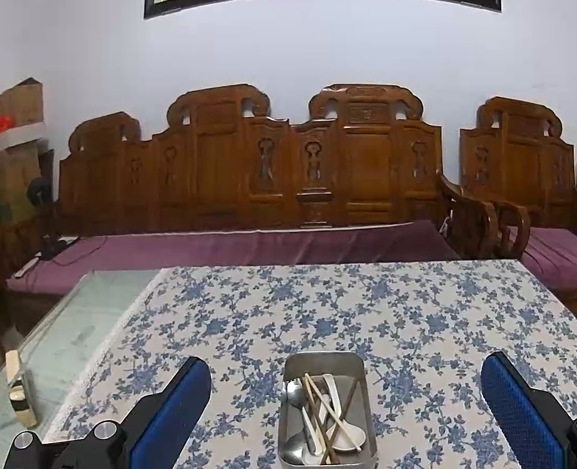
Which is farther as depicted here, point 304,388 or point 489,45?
point 489,45

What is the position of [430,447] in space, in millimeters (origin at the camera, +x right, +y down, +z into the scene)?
(185, 293, 364)

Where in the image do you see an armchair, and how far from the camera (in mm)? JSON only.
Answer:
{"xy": [556, 196], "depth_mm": 1338}

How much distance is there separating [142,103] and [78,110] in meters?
0.483

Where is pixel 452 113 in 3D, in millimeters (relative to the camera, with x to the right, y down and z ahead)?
(759, -603, 1412)

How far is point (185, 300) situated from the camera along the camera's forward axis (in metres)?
0.793

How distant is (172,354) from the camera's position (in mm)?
607

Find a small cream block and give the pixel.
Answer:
(20, 392)

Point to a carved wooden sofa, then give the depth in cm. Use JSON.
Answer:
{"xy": [259, 175], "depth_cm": 155.0}

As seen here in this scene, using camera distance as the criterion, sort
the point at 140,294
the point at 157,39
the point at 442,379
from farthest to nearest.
the point at 157,39
the point at 140,294
the point at 442,379

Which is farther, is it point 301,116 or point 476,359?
point 301,116

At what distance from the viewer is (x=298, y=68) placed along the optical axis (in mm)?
1452

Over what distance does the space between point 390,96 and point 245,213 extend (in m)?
0.860

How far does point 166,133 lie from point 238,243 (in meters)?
0.713

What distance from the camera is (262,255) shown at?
4.168ft

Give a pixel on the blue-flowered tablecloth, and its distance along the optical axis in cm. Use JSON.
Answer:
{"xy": [402, 328], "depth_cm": 62.7}

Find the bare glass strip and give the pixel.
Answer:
(72, 328)

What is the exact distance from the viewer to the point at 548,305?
61.8 cm

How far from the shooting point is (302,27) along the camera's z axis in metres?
1.384

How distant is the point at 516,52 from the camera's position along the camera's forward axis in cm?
124.2

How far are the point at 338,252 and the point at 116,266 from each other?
0.916 m

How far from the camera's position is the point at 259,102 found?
1.499 meters
